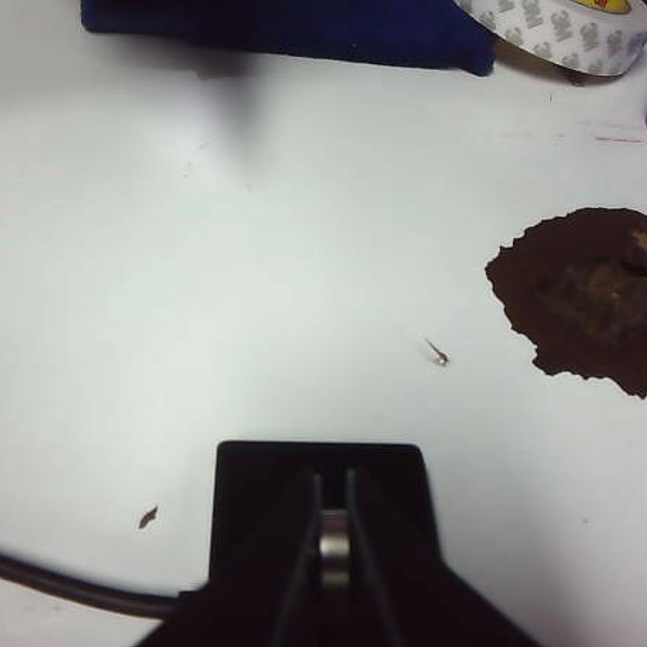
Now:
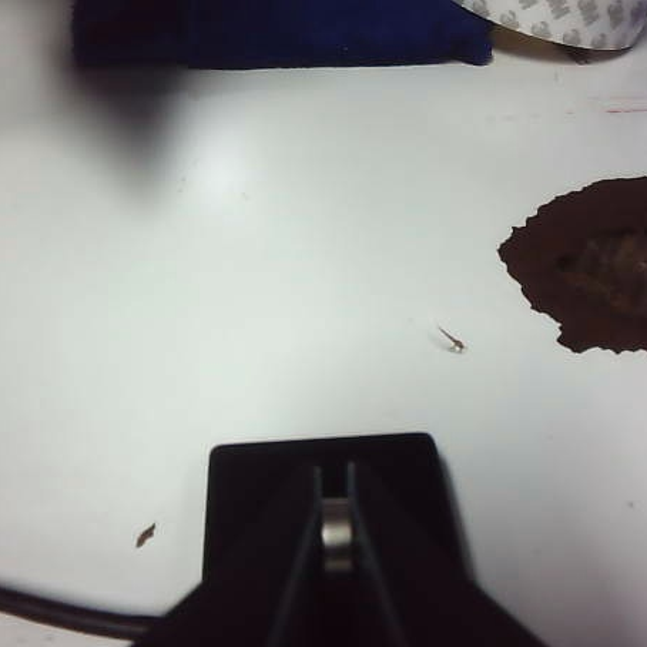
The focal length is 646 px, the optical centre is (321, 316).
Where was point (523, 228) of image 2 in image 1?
[510, 249]
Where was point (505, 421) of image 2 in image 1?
[479, 435]
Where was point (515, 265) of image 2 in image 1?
[500, 285]
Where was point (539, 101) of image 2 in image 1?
[533, 121]
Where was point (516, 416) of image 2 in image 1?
[490, 431]
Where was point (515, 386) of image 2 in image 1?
[490, 403]
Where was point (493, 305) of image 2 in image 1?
[477, 322]
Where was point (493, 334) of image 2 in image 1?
[475, 350]
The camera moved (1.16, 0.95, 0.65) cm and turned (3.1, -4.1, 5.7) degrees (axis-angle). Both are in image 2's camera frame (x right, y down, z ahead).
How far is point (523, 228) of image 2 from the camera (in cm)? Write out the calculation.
Match in image 1: (510, 249)
Lens distortion: small
Without the rotation = (510, 249) rotated by (-3.1, 4.1, -5.7) degrees = (554, 262)
Disparity in y = 262 − 228 = 34 px
Pixels from centre = 262 − 316 = -54 px
Depth = (focal length × move down − pixels from centre × move ahead) / disparity = (646 × 0.95 − (-54) × 0.65) / 34 = (613.7 − (-35.1)) / 34 = 648.8 / 34 = 19.1 cm
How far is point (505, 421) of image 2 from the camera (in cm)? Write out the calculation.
Match in image 1: (479, 435)
Lens distortion: small
Without the rotation = (479, 435) rotated by (-3.1, 4.1, -5.7) degrees = (544, 455)
Disparity in x = 544 − 505 = 39 px
Pixels from centre = 544 − 321 = 223 px
Depth = (focal length × move right − pixels from centre × move ahead) / disparity = (646 × 1.16 − 223 × 0.65) / 39 = (749.36 − 144.95) / 39 = 604.41 / 39 = 15.5 cm
